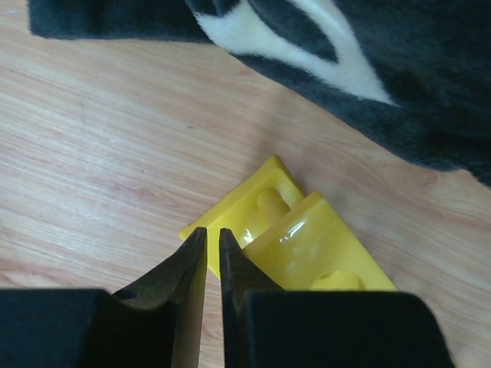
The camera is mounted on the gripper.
Question: Work out how far the black flowered cloth at (376,73) is from the camera's viewpoint.
(A) 11.2 centimetres
(B) 29.9 centimetres
(C) 18.3 centimetres
Answer: A

Question: left or right for the black flowered cloth at (376,73)
(A) left
(B) right
Answer: B

